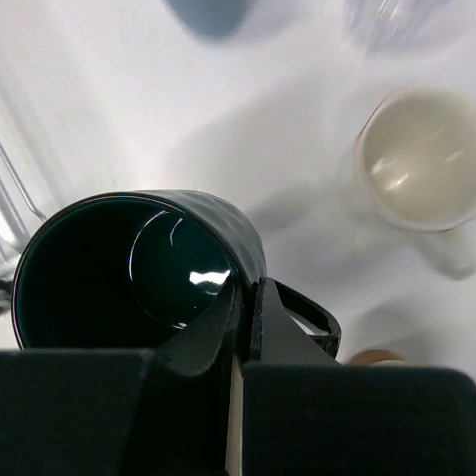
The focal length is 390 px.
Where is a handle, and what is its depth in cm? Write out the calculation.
Position in the image: (446, 250)
Opposite edges: (429, 259), (467, 240)
Apparent size = √((467 - 429)² + (259 - 240)²) = 42 px
Real size ≈ 3.7 cm
Depth = focal length × real size / apparent size = 390 × 3.7 / 42 = 34.4 cm
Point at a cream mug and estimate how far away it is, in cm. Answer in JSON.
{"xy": [426, 155], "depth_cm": 25.9}
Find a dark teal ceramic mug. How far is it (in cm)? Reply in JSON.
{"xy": [122, 268], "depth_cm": 18.6}
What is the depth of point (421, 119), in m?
0.238
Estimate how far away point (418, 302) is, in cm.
33.0
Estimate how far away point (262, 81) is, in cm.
33.0
